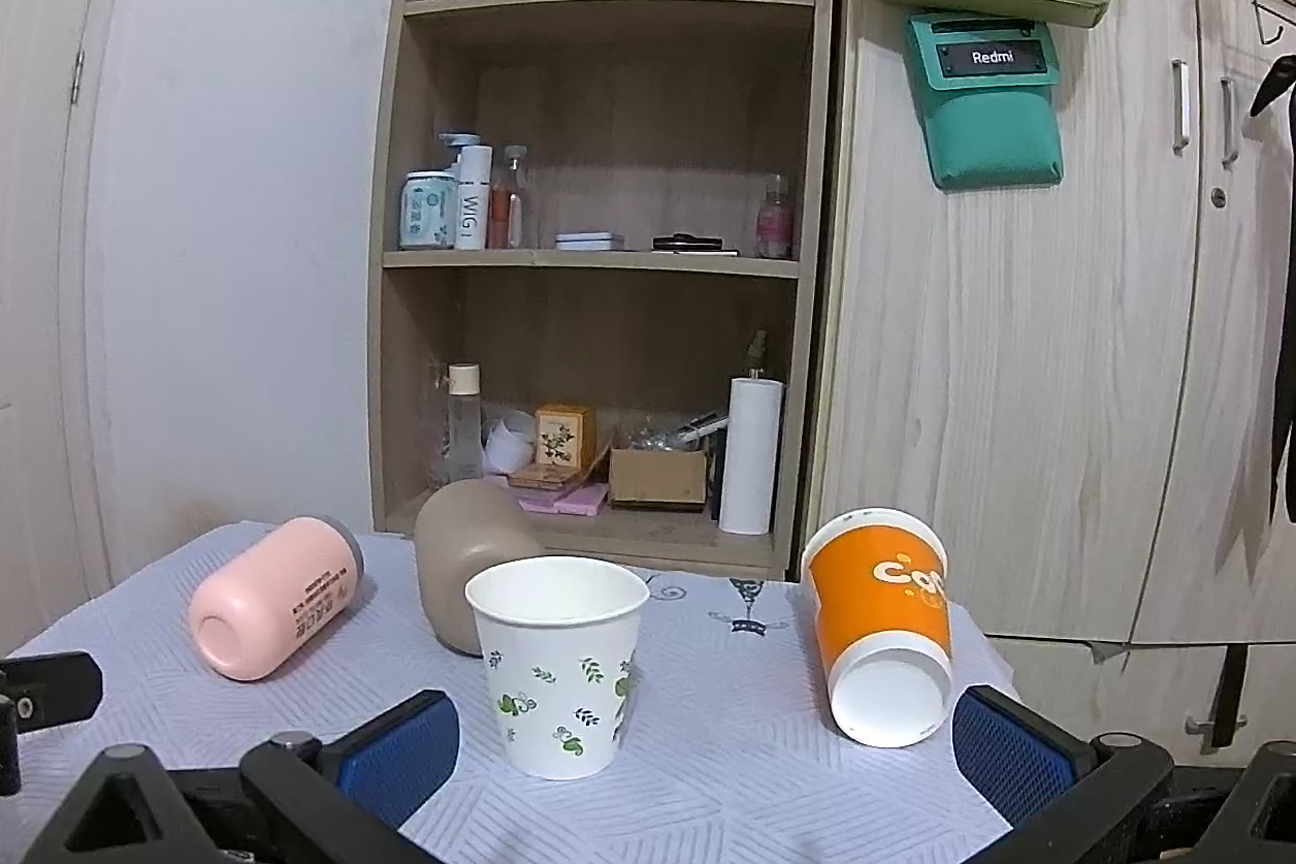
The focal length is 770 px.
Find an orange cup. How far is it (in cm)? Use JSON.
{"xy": [881, 633], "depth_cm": 35.5}
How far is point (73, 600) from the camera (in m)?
1.191
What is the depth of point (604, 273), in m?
1.046
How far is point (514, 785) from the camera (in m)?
0.311
